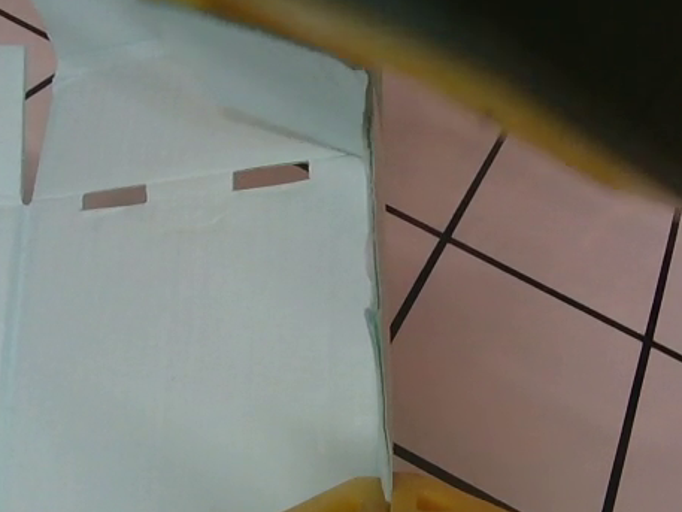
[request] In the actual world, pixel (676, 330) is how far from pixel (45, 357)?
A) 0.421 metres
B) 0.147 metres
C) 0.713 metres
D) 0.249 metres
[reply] D
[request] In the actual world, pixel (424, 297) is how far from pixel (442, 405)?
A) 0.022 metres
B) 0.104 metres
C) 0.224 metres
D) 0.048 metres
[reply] D
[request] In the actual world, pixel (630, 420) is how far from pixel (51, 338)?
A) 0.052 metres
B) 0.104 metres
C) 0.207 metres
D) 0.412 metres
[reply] C
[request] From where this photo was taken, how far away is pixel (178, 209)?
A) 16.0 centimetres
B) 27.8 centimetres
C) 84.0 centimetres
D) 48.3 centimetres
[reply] A
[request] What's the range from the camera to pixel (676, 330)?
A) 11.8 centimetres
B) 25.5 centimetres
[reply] B
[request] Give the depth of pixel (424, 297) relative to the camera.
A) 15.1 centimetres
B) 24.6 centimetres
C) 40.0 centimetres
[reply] B
